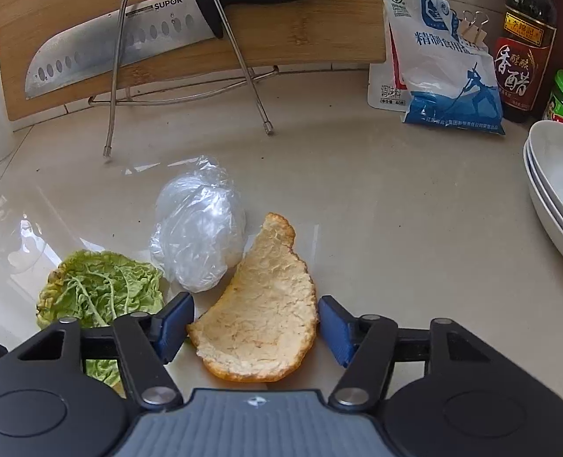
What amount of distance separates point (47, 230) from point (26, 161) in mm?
131

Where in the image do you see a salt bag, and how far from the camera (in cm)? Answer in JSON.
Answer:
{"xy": [442, 69], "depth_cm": 25.0}

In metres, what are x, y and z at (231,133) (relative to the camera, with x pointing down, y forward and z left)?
(-0.082, 0.271, 0.043)

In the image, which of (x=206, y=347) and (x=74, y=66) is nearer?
(x=206, y=347)

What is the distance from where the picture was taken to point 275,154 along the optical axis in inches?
9.91

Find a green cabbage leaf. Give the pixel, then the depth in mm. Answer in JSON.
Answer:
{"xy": [101, 288], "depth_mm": 152}

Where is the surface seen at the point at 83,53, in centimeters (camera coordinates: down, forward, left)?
(-14.4, 20.3, 15.9)

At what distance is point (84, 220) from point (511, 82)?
0.435 m

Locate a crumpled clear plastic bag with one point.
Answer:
[200,231]

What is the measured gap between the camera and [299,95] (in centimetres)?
31.2

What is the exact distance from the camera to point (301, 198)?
0.726 ft

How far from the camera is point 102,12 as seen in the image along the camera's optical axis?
193 millimetres

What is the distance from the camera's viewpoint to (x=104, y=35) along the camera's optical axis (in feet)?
0.654

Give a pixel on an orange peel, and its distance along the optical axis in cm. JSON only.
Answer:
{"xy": [263, 315], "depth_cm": 13.6}

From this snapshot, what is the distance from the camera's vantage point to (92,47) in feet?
0.664

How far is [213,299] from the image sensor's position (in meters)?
0.165

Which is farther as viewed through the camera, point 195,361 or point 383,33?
point 383,33

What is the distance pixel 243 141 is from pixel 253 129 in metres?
0.020

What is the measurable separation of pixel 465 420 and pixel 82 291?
6.62 inches

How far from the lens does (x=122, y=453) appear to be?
3.7 cm

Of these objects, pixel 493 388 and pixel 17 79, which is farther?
pixel 17 79
